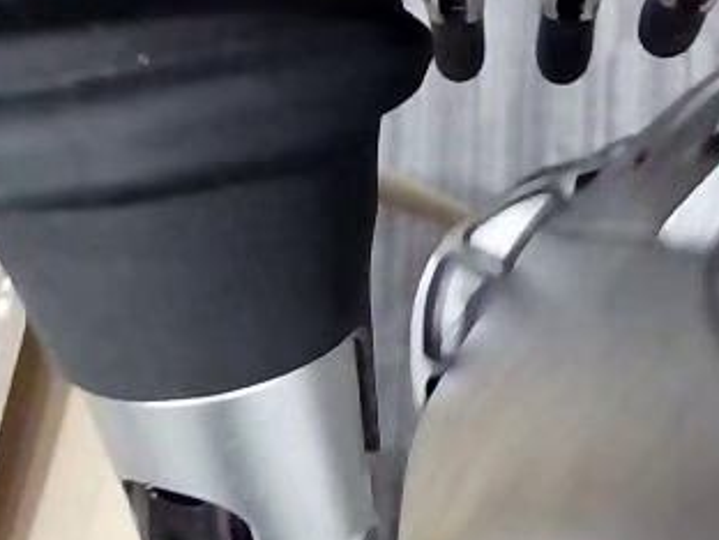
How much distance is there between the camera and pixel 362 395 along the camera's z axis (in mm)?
74

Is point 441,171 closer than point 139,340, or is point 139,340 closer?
point 139,340

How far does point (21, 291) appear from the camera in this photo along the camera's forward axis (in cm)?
6.9

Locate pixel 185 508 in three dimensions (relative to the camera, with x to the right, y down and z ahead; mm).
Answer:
(-16, 22, 71)

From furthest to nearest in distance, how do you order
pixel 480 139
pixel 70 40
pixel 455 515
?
pixel 480 139
pixel 455 515
pixel 70 40

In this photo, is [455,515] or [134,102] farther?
[455,515]

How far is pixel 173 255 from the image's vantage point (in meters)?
0.058

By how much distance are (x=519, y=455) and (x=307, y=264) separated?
70 millimetres

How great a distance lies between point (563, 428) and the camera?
0.115 metres

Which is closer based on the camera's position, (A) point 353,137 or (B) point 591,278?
(A) point 353,137

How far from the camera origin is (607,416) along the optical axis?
0.366 feet

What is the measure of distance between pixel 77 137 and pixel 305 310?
23 mm

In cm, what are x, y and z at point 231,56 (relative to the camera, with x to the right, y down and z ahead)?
(-0.9, -1.6, 5.3)

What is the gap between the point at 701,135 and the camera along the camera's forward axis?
15.3cm

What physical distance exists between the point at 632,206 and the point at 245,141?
0.404ft

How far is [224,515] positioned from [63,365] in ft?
0.068

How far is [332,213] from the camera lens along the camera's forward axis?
6.2cm

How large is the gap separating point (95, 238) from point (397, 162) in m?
0.620

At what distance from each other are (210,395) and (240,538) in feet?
0.052

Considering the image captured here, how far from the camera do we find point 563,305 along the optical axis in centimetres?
14.3

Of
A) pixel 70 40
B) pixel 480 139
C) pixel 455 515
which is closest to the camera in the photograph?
pixel 70 40

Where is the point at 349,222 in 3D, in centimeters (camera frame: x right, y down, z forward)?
(-0.1, -0.4, 6.5)

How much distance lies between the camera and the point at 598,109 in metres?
0.584
